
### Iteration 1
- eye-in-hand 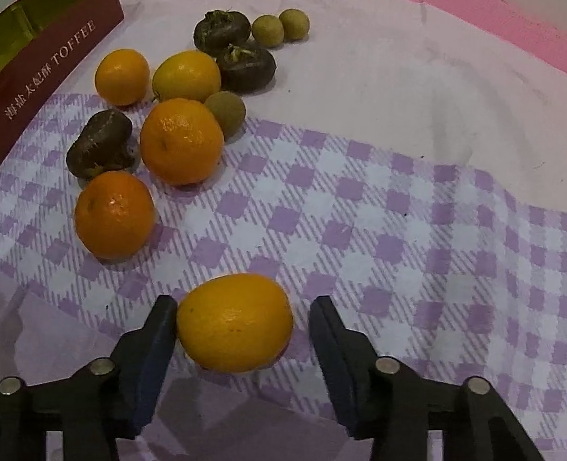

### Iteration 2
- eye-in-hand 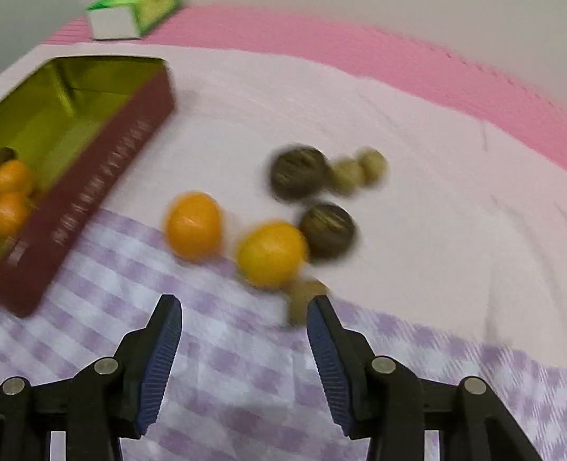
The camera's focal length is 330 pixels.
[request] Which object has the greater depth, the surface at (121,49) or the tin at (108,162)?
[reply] The surface at (121,49).
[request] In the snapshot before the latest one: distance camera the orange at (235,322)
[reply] About 9.8 cm.
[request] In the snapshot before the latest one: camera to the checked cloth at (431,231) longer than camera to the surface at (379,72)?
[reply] No.
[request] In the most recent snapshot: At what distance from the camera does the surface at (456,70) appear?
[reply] About 35.1 cm.
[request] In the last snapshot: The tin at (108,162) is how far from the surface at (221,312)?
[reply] About 13.3 cm.
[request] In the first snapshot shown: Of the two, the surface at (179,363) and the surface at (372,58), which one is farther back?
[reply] The surface at (372,58).
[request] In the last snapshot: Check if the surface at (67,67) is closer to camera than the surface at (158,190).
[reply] No.
